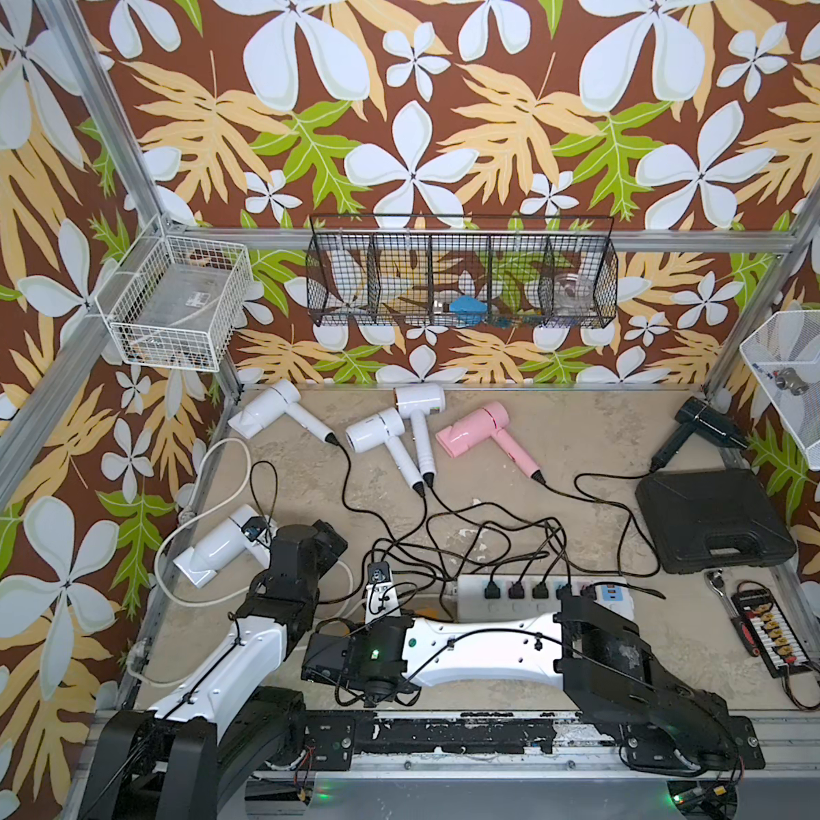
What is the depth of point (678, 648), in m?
0.851
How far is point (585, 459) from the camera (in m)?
1.094
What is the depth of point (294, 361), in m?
1.218
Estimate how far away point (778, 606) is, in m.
0.879
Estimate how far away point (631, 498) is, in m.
1.032
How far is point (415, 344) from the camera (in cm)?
118.6
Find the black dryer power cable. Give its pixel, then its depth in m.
(649, 472), 1.072 m
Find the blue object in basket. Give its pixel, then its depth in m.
(471, 311), 0.957 m
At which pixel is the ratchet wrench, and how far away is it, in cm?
(714, 578), 91.3 cm
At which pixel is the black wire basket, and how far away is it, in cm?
(510, 272), 99.9 cm
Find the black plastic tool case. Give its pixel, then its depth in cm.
(702, 520), 93.2 cm
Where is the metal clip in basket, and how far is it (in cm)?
(790, 379), 87.0 cm
